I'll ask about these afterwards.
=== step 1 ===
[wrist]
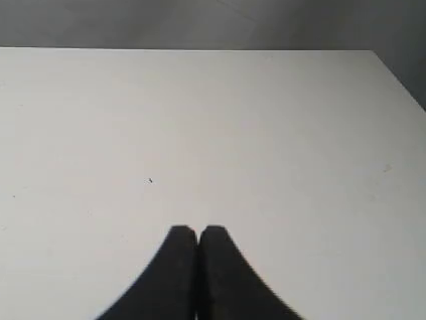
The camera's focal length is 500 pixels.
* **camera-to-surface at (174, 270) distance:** 92 mm
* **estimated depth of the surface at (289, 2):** 907 mm
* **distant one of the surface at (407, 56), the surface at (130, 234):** The surface at (407, 56)
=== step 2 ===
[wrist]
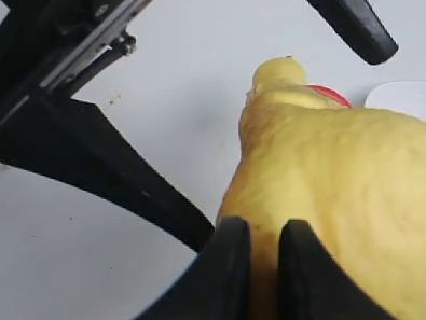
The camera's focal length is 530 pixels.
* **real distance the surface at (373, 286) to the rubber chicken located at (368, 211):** 18 mm
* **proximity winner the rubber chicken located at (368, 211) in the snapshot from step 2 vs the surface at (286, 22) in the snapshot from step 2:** The rubber chicken located at (368, 211) in the snapshot from step 2
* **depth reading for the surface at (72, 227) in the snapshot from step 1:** 373 mm
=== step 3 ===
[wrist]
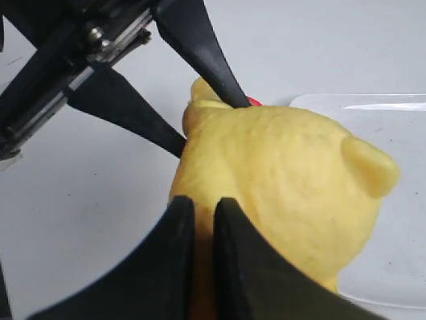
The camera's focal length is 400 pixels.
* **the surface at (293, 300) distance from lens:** 65 mm
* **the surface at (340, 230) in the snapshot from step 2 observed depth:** 130 mm
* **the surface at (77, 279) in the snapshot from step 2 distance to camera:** 381 mm
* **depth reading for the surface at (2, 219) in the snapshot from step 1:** 373 mm
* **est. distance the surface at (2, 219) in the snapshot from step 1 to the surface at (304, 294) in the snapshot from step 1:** 228 mm
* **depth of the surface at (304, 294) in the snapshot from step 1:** 335 mm
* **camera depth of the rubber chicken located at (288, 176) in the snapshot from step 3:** 142 mm
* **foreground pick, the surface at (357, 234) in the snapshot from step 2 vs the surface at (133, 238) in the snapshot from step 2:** The surface at (357, 234) in the snapshot from step 2
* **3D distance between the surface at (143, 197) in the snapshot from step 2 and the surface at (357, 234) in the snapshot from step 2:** 70 mm
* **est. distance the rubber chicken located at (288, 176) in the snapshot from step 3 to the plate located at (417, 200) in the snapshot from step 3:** 323 mm
